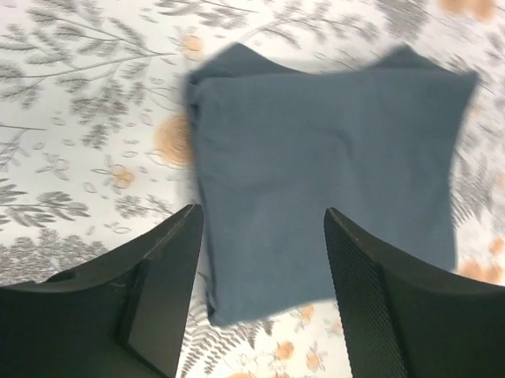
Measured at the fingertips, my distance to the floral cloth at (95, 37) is 17.5 cm.
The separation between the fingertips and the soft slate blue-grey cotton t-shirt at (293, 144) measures 13.5 cm.
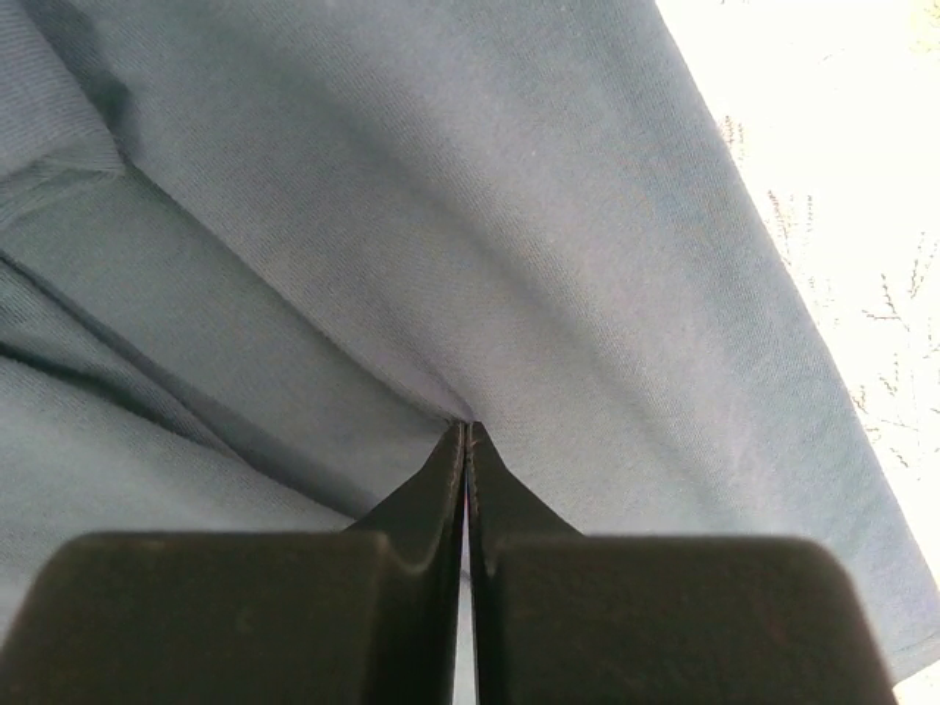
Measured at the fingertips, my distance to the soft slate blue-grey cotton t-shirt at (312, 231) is 6.2 cm.
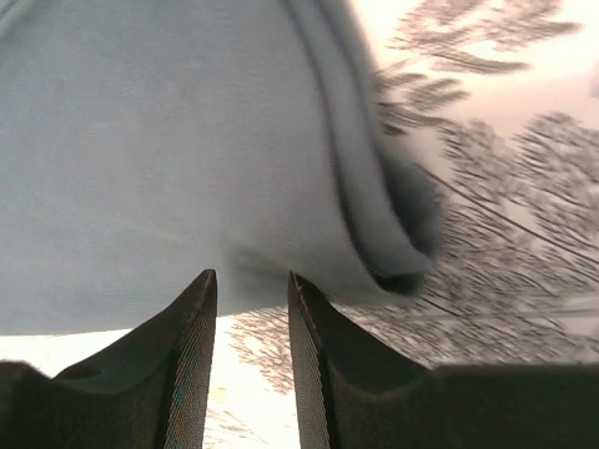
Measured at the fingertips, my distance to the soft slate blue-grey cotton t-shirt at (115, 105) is 7.0 cm.
